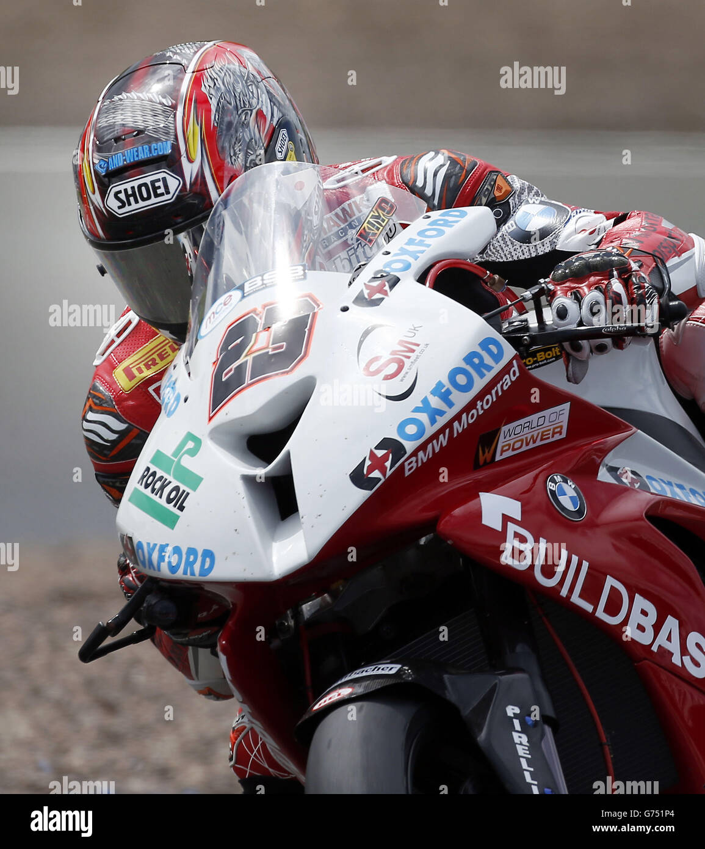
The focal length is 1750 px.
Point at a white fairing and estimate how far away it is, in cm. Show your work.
Position in the image: (328, 394)
Edge pixels: (138, 564), (491, 234)
Size in pixels = √((491 - 138)² + (564 - 234)²) = 483 px
Actual size ≈ 45.4 cm
Distance from the camera = focal length · actual size / size in pixels = 1750 · 45.4 / 483 = 164.5 cm
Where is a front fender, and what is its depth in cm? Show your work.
Position in the image: (475, 705)
Edge pixels: (343, 677), (554, 746)
Size in pixels = √((554 - 343)² + (746 - 677)²) = 222 px
Actual size ≈ 20.0 cm
Distance from the camera = focal length · actual size / size in pixels = 1750 · 20.0 / 222 = 157.7 cm
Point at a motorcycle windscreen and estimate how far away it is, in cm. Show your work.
Position in the image: (291, 232)
Edge pixels: (194, 278), (401, 189)
Size in pixels = √((401 - 194)² + (278 - 189)²) = 225 px
Actual size ≈ 24.5 cm
Distance from the camera = focal length · actual size / size in pixels = 1750 · 24.5 / 225 = 190.6 cm
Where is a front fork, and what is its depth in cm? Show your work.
Position in the image: (517, 655)
Edge pixels: (489, 570), (554, 791)
Size in pixels = √((554 - 489)² + (791 - 570)²) = 230 px
Actual size ≈ 21.6 cm
Distance from the camera = focal length · actual size / size in pixels = 1750 · 21.6 / 230 = 164.3 cm
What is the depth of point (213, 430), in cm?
165.8
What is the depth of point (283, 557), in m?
1.59
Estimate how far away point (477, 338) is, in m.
1.66
